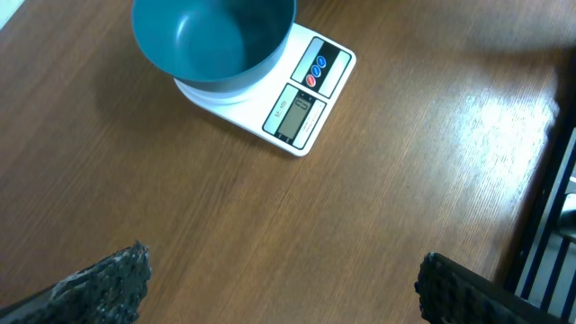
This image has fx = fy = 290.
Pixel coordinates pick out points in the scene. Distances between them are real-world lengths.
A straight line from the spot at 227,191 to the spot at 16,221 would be 27 cm long.
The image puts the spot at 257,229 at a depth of 35 cm.
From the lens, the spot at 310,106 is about 36 cm away.
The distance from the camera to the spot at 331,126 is 37 cm.
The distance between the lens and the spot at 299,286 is 33 cm.
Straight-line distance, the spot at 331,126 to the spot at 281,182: 9 cm.
